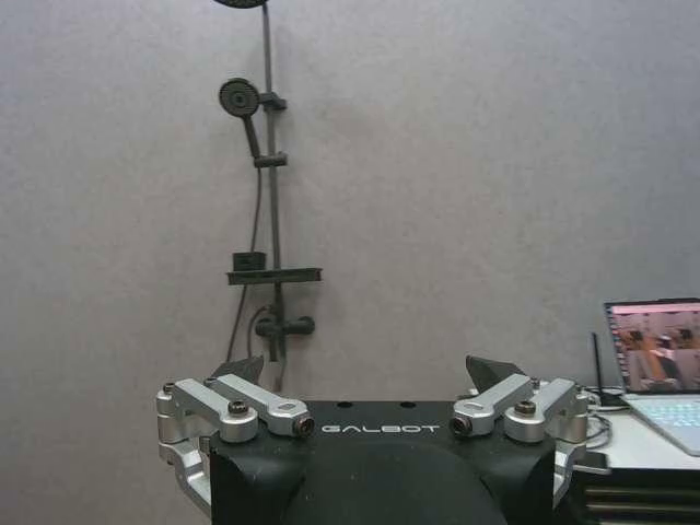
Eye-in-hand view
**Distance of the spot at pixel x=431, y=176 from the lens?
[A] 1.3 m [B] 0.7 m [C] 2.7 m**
A

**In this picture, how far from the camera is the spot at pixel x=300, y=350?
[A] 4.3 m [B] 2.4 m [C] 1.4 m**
C

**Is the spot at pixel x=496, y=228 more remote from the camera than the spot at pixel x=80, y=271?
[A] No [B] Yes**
A

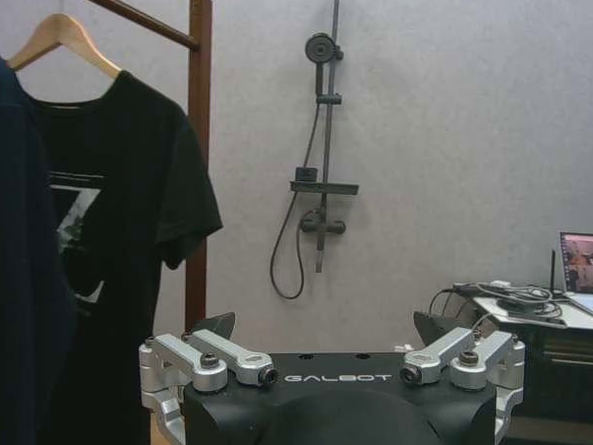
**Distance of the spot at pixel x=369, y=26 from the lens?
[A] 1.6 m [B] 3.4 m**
A

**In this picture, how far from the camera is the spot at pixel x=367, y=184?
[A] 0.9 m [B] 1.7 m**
B

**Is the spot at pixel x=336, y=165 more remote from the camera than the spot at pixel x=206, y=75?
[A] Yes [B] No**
A

